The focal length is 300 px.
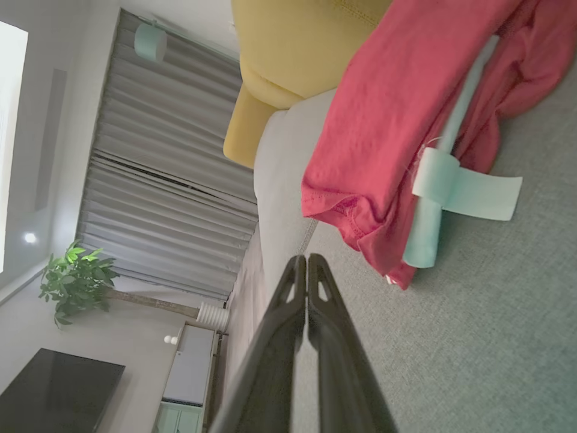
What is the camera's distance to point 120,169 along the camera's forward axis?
3581 millimetres

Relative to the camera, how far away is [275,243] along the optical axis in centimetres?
72.0

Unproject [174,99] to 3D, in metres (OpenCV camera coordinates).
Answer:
(-1.259, -1.293, 3.442)

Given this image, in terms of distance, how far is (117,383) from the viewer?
2.41m

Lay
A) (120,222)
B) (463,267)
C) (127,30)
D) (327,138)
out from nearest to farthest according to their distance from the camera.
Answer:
1. (463,267)
2. (327,138)
3. (127,30)
4. (120,222)

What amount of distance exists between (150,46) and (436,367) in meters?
3.36

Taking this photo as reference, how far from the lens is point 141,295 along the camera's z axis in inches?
135.12

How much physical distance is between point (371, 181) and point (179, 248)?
4.04 meters

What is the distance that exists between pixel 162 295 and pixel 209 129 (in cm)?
213.8

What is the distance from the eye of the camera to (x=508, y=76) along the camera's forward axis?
14.9cm

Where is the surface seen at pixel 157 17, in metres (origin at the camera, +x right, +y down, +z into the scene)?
(-1.187, -1.811, 2.842)

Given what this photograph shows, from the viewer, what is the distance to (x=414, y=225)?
0.17m

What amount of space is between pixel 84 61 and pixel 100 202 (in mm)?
1504

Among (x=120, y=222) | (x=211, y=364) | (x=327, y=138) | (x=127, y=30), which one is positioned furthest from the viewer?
(x=120, y=222)

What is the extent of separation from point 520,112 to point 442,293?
108 millimetres

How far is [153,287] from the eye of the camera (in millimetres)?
4004

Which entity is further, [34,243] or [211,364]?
[34,243]

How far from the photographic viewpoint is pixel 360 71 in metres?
0.22

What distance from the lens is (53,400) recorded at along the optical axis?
209.7 centimetres

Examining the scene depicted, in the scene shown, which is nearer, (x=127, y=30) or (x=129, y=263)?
(x=127, y=30)

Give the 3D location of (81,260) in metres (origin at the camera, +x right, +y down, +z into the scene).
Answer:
(-2.183, 0.468, 3.166)

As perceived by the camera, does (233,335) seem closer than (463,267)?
No
